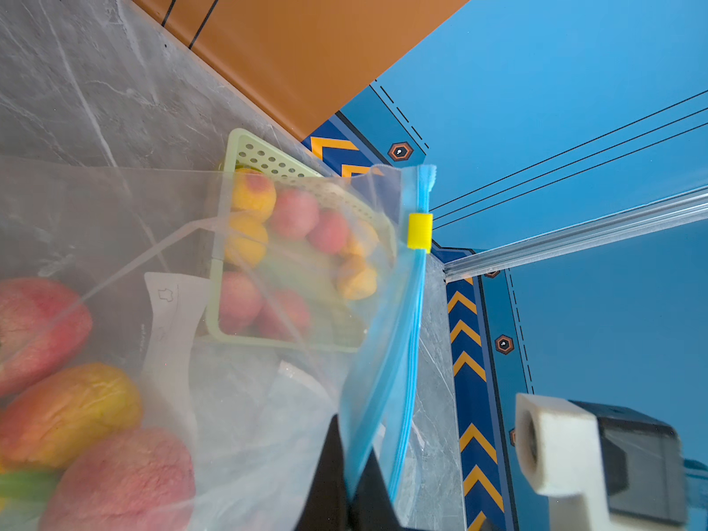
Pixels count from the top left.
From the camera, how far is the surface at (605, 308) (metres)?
approximately 0.655 m
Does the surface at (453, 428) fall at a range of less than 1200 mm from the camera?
yes
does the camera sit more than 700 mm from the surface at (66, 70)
no
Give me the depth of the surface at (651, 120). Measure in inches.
approximately 18.7 in
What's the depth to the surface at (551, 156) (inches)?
approximately 21.6 in
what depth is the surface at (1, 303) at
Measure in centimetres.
approximately 18.4 cm
